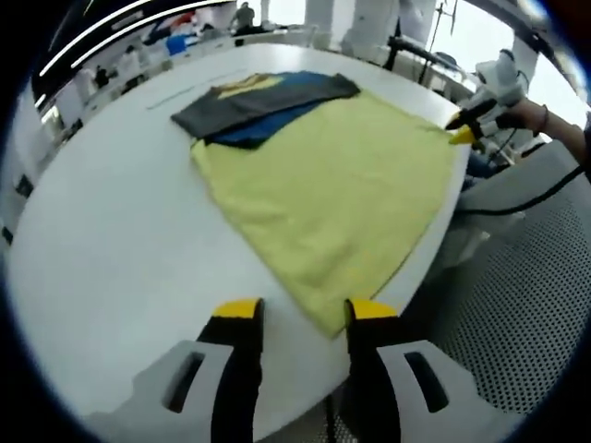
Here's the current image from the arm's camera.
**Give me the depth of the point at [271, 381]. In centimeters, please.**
~9.2 cm

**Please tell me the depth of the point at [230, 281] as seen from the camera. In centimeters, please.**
~12.9 cm

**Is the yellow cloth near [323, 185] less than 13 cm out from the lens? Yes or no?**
no

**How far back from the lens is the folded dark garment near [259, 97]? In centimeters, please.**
~27.9 cm

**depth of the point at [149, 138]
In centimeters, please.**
~23.0 cm

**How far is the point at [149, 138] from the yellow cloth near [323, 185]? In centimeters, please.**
~29.5 cm

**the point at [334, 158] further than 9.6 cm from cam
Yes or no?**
yes

